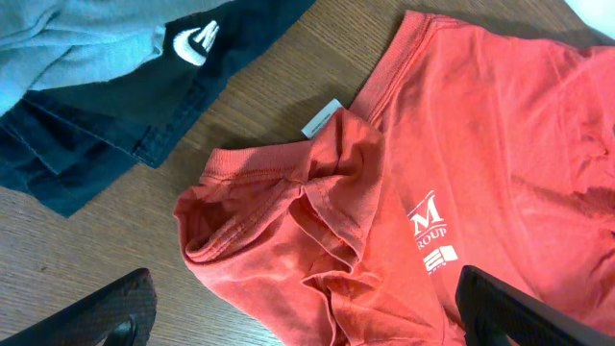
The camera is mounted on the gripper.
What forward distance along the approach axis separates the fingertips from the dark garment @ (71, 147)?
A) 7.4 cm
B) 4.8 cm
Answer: A
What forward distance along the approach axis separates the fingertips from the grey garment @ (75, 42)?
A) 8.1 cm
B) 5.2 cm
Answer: B
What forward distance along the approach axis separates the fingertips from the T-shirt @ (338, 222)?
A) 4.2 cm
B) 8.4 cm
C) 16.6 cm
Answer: B
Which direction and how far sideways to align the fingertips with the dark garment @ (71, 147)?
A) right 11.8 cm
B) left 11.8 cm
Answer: B
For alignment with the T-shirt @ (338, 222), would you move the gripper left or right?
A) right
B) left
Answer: A
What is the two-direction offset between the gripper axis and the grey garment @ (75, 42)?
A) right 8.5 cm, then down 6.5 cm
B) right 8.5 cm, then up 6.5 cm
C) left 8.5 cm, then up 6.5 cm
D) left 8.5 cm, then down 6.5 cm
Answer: C
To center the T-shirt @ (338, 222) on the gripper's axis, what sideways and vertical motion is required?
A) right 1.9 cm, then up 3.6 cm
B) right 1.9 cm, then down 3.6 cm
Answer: B
